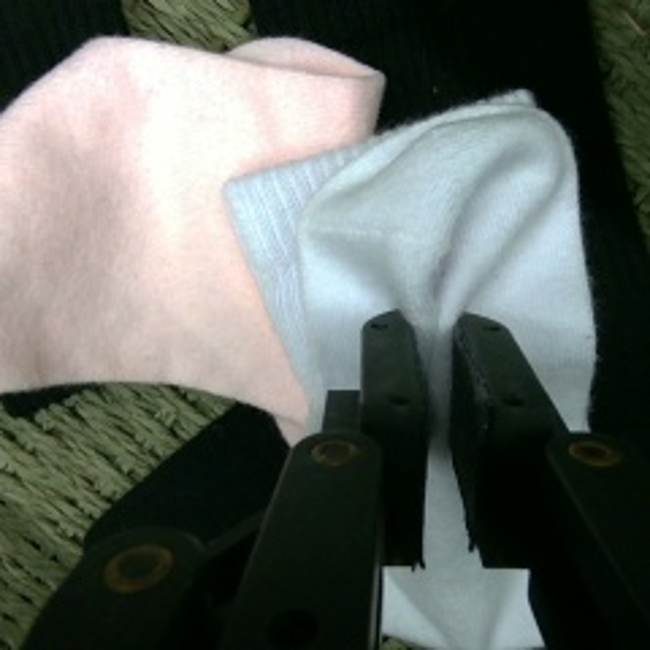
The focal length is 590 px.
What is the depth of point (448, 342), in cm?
10.9
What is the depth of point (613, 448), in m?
0.072
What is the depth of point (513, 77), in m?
0.134
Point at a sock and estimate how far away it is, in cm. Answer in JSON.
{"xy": [60, 277], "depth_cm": 13.0}
